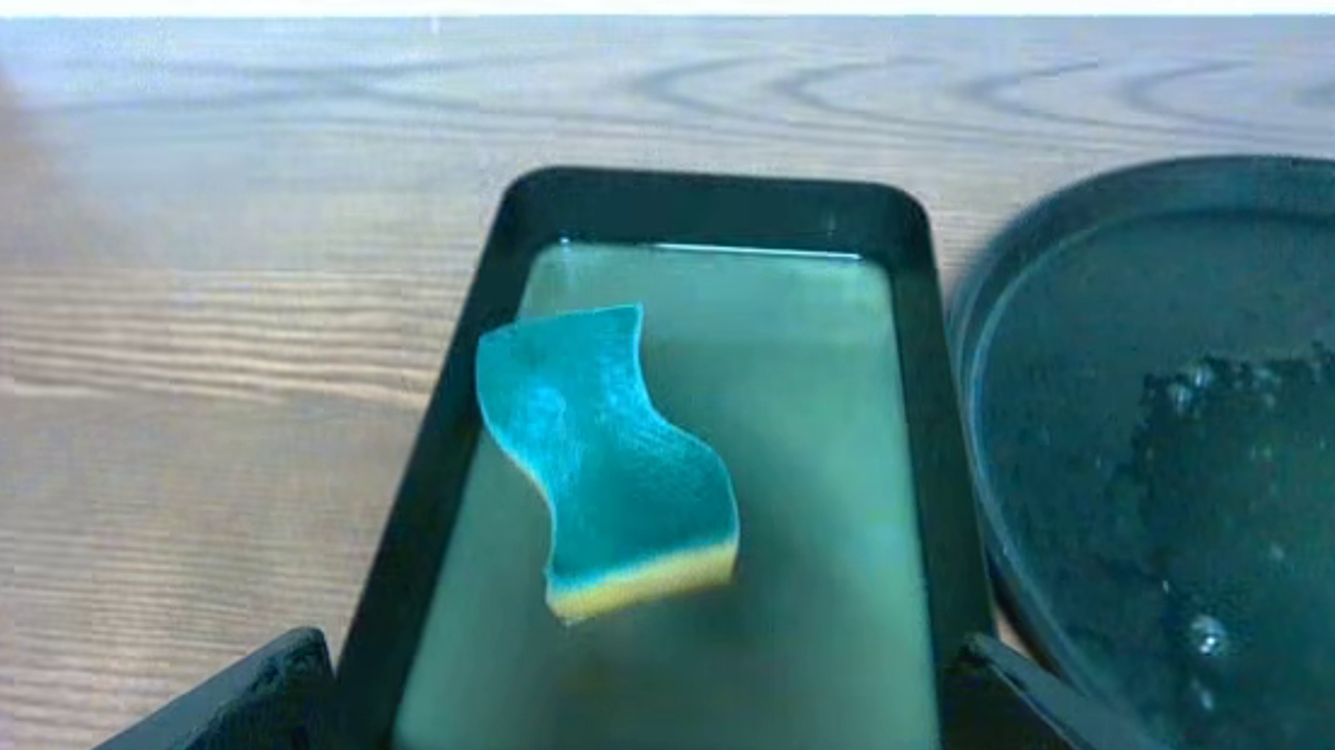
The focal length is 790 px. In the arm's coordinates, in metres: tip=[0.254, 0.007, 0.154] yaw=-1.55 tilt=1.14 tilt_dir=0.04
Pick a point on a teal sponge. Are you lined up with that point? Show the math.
Teal sponge: pixel (596, 453)
Spot straight below the gripper: below the picture
Error right in the picture ≈ -0.017 m
Error up in the picture ≈ 0.124 m
Picture right, in the arm's axes = (cos(yaw), sin(yaw)) = (cos(-1.55), sin(-1.55)) = (0.021, -1.000)
Picture up, in the arm's axes = (-sin(yaw), cos(yaw)) = (1.000, 0.021)
Move = error right * picture right + error up * picture up = -0.017 * (0.021, -1.000) + 0.124 * (1.000, 0.021) = (0.124, 0.020) m
New position = tip + move = (0.254, 0.007) + (0.124, 0.020) = (0.378, 0.027) m
Distance to move = sqrt(0.124^2 + 0.020^2) = 0.126 m
Lined up (within 0.02 m)? 0.126 >= 0.02, so no
